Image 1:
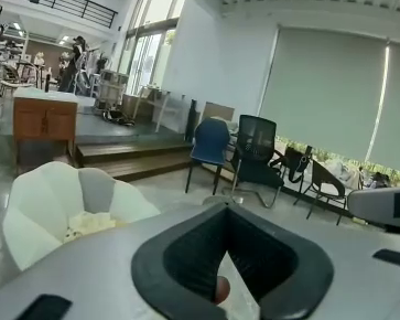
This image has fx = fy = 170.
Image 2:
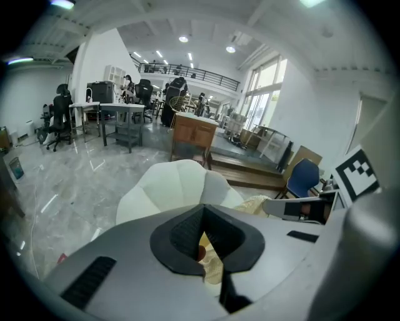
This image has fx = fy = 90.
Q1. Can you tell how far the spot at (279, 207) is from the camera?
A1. 0.11 m

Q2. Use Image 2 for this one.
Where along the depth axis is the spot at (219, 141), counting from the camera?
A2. 2.28 m

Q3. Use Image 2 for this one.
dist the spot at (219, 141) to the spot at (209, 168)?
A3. 0.96 m

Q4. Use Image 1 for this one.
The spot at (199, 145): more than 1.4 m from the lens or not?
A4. Yes

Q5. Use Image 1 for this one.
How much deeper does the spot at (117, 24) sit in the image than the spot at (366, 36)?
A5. 3.86 m

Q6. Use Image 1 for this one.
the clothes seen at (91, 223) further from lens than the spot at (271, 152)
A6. No

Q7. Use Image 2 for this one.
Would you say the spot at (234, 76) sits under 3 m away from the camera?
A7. No

